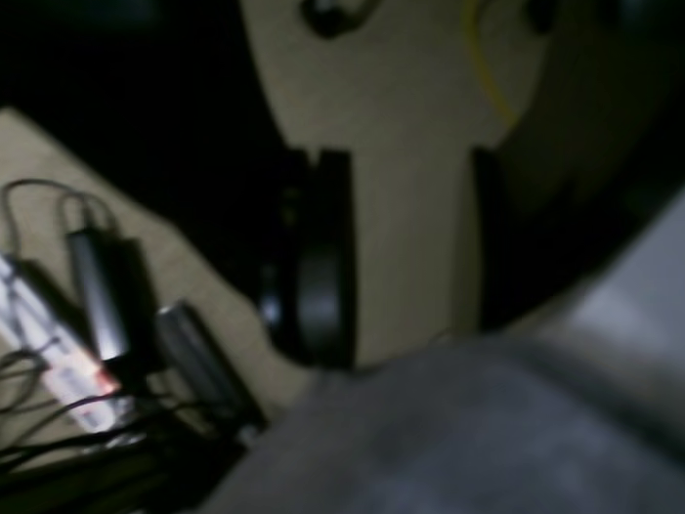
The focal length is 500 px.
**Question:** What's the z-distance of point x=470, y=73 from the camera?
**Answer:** approximately 89.2 cm

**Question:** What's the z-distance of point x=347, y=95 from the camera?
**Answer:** approximately 88.3 cm

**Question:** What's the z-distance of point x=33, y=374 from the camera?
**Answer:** approximately 78.0 cm

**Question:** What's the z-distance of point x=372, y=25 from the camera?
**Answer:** approximately 91.4 cm

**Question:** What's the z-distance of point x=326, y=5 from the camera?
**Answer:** approximately 89.7 cm

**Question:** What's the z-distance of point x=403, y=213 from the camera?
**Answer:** approximately 83.3 cm

